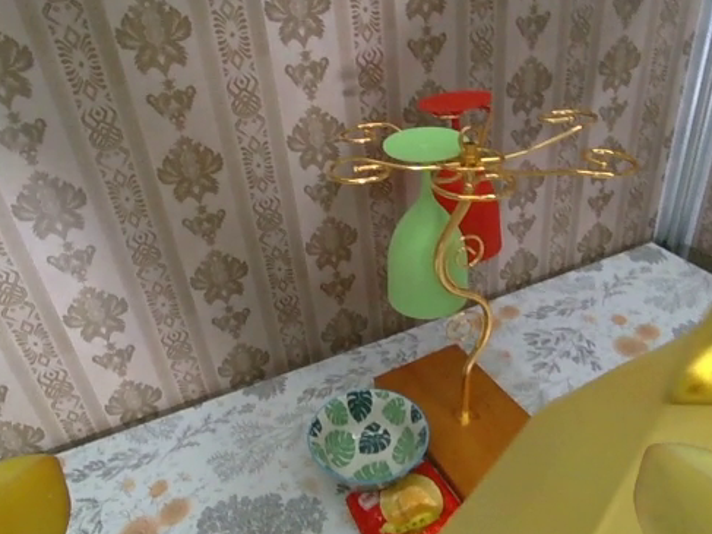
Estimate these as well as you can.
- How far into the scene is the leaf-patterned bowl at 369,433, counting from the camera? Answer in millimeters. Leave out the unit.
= 630
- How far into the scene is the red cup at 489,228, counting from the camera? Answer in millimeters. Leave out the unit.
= 615
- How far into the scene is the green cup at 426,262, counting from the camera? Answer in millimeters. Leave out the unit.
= 534
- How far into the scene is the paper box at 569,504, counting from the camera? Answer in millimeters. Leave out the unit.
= 195
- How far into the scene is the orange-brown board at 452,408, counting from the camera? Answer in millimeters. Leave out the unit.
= 645
